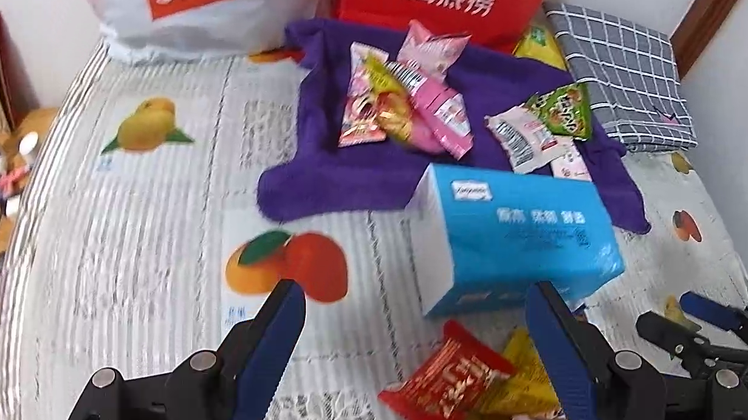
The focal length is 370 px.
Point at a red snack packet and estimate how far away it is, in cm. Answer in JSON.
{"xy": [446, 383], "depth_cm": 19.7}
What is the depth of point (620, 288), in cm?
31.3
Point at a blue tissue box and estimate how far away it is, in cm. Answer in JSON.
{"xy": [516, 237], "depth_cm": 23.1}
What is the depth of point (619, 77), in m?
0.50
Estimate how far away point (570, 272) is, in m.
0.23
